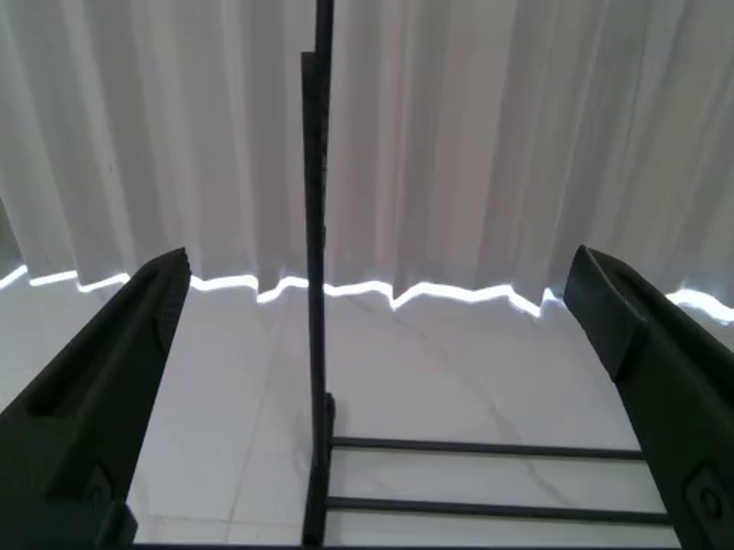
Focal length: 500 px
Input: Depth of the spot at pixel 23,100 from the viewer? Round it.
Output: The camera is 121 cm from the spot at pixel 23,100.
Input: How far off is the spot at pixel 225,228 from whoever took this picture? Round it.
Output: 143 cm.
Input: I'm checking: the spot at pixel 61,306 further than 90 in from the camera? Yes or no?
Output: No.
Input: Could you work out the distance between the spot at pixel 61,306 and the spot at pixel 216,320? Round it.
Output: Roughly 44 cm.
